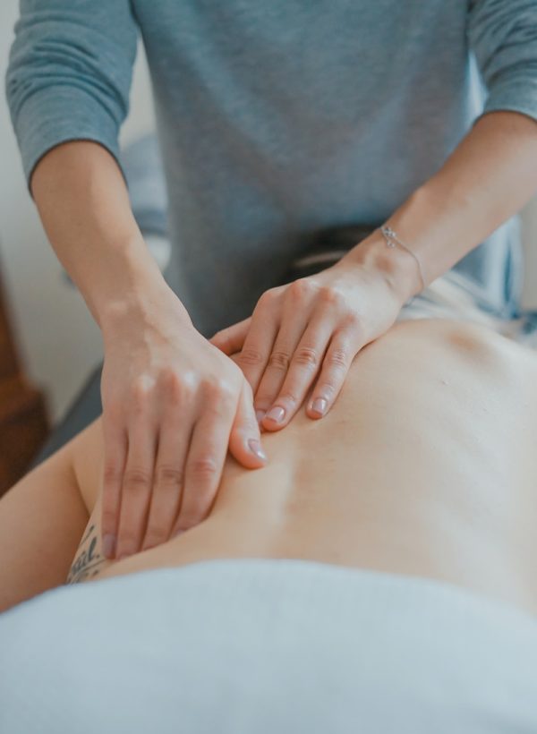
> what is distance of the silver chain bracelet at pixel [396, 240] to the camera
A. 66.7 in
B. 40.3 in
B
